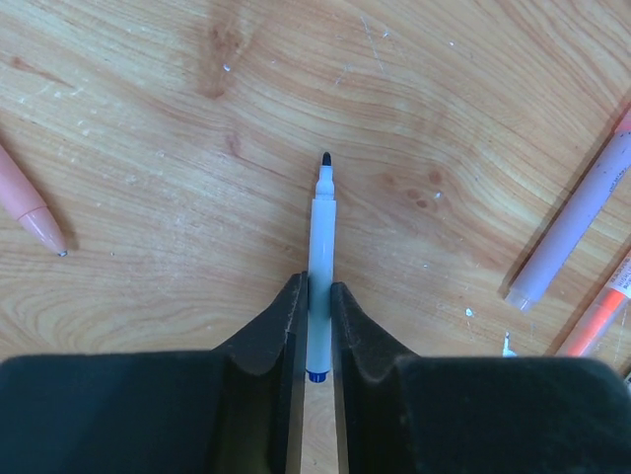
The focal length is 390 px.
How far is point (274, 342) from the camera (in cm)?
8.7
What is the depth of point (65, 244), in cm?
13.9
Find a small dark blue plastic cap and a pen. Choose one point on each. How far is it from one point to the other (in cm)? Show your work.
Small dark blue plastic cap: at (314, 377), depth ~ 15.1 cm
Pen: at (322, 204), depth ~ 13.9 cm
Offset across the image ~ 6.7 cm
Depth offset = 15.1 - 13.9 = 1.2 cm
Distance = sqrt(offset across the image**2 + depth offset**2) = sqrt(6.7**2 + 1.2**2) = 6.8 cm
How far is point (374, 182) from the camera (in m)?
0.149
